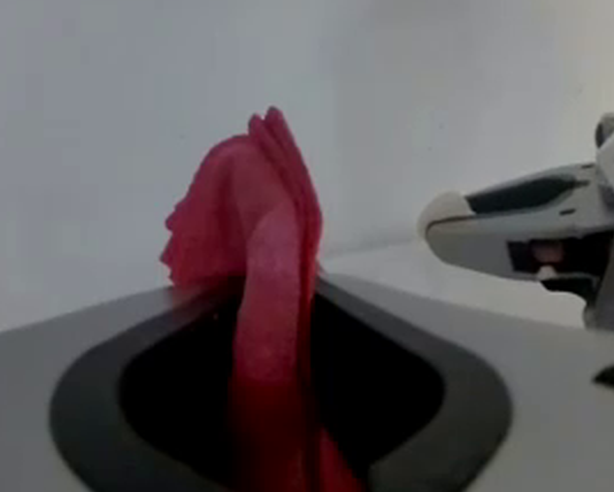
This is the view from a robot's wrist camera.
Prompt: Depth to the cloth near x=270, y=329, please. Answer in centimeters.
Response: 9.4 cm

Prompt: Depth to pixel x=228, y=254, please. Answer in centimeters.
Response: 10.9 cm

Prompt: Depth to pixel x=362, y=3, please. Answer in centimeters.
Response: 32.9 cm

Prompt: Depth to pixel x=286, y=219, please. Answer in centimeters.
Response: 10.0 cm

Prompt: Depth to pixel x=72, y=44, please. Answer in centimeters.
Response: 31.4 cm

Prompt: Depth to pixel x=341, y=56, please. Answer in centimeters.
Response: 36.0 cm

